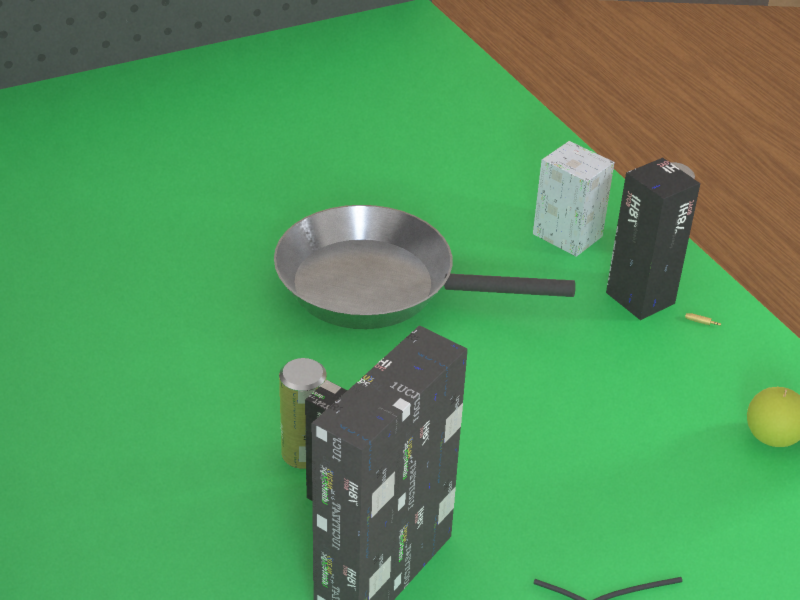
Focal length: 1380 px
Query: How far is the pan at 379,267 from me, looking through this camera? (Unit: feet) Answer in a sentence.
Result: The pan at 379,267 has a depth from the camera of 6.2 feet.
Query: camera-to-spot at pixel 29,127 minus camera-to-box at 652,237? (Unit: feet) Answer in a sentence.
Result: The front-to-back separation from the box at 652,237 back to the spot at pixel 29,127 is 1.3 feet.
Query: If you stretched a string from the box at 652,237 straight to the can at 293,406, how long would it be? (Unit: feet) Answer in a sentence.
Result: The vector from the box at 652,237 to the can at 293,406 has a length of 1.7 feet.
